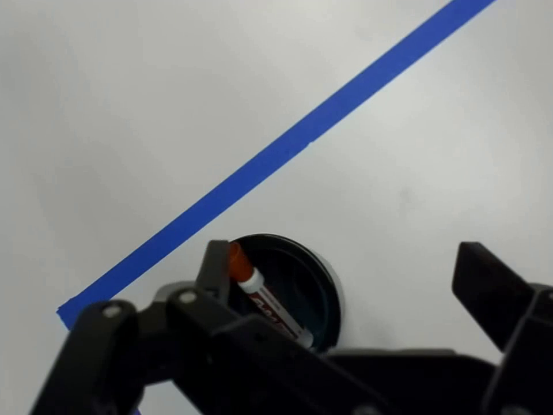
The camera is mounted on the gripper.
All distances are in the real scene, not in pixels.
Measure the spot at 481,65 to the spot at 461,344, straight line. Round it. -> 0.22 m.
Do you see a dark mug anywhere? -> Yes.
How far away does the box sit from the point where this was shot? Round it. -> The camera can't see the box from here.
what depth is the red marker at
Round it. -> 0.29 m.
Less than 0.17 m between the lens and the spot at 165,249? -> No.
